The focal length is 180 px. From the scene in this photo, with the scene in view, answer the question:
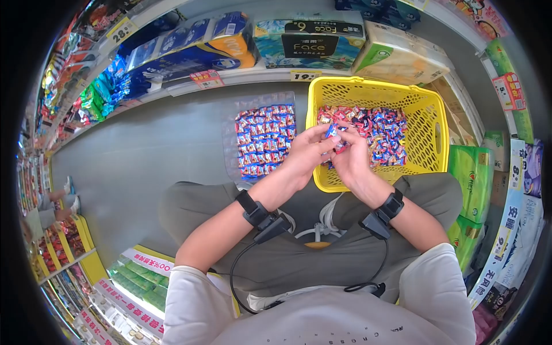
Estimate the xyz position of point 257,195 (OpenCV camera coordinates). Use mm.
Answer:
(-45, 26, 280)

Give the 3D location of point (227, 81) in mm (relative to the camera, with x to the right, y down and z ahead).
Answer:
(-206, -347, 535)

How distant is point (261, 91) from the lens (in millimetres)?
623

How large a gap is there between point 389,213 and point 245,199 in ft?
0.85

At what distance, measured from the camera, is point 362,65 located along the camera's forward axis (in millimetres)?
403

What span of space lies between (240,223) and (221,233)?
0.04 meters

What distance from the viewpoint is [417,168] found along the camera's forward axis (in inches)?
20.79

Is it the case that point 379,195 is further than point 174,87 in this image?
No

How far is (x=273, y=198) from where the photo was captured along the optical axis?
28.6 cm

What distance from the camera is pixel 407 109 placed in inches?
21.31

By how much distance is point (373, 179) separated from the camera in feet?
0.96

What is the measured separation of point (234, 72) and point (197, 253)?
55.4cm

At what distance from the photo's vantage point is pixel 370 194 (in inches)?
11.83

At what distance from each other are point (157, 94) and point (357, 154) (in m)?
0.80

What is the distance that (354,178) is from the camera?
31.2 cm

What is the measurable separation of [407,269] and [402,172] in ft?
1.27

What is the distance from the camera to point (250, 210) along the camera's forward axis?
0.28 metres

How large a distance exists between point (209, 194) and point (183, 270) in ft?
0.53

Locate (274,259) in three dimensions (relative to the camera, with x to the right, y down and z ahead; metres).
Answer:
(-0.027, 0.186, 0.384)
